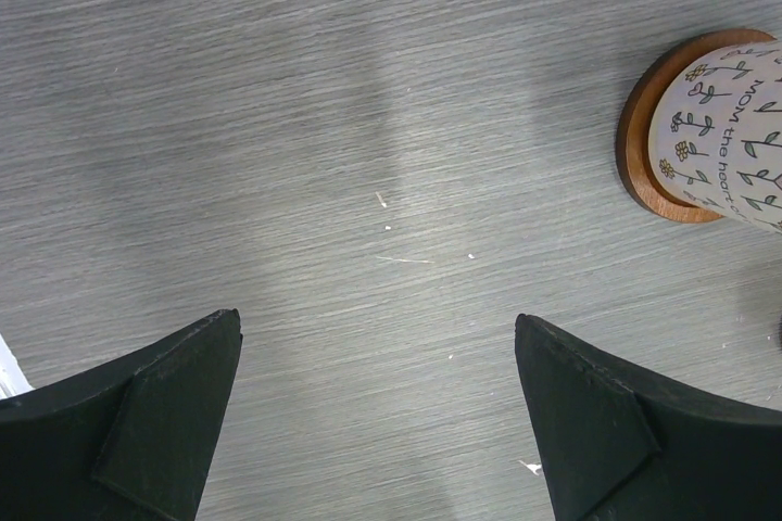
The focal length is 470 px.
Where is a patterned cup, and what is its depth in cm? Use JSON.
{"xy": [747, 135], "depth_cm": 19.9}
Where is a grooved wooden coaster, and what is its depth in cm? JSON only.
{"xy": [632, 140], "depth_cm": 26.9}
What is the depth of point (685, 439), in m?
0.066
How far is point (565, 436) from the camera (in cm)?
10.8
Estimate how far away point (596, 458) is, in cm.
9.3
